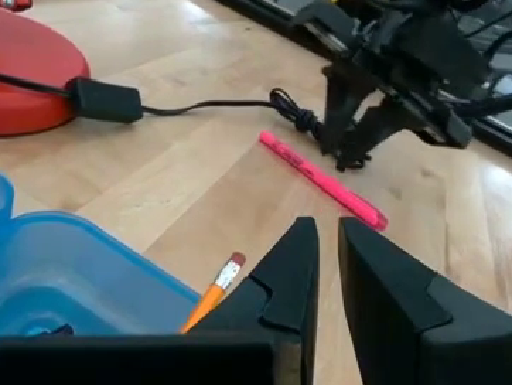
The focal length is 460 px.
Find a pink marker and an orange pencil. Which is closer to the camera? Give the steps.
Pink marker: at (331, 187), depth: about 39.4 cm
Orange pencil: at (222, 279), depth: about 20.2 cm
Depths: 20.2 < 39.4
Closer to the camera: orange pencil
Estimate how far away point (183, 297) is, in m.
0.210
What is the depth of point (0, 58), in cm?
31.4
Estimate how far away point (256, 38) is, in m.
0.669
